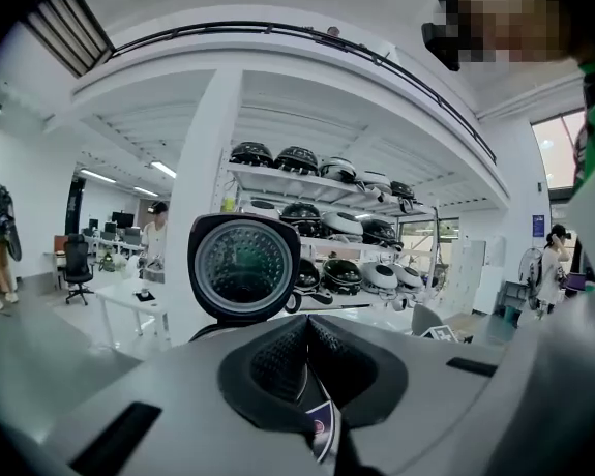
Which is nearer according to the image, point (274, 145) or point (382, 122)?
point (382, 122)

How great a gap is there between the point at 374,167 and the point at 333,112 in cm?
152.6

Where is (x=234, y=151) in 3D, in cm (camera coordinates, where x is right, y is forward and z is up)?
(-42.6, 94.6, 58.1)

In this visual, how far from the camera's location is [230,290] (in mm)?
366

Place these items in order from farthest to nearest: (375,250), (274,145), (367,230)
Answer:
(274,145) > (367,230) > (375,250)

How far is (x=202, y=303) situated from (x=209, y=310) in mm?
26

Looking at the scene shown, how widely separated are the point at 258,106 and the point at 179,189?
4.831 feet

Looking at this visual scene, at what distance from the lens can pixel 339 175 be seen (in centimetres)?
105.0

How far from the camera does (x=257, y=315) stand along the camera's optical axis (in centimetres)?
38.0

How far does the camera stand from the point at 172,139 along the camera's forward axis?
206.2cm

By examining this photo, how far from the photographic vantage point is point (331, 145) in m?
2.199

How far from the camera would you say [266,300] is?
39.3 cm

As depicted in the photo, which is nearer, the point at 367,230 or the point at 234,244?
the point at 234,244

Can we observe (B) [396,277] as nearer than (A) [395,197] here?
No

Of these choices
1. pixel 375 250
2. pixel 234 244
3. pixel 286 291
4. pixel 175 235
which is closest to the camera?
pixel 234 244

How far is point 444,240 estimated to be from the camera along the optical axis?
12.513 ft

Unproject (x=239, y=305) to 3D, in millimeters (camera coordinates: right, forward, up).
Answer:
(-150, 373, -174)

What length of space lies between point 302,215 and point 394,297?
3.459 feet

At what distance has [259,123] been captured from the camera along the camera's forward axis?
72.50 inches

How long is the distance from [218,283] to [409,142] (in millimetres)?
2460

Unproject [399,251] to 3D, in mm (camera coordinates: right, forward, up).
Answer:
(822, 1119, -111)

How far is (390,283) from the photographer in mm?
1207

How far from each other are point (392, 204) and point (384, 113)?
87.5cm
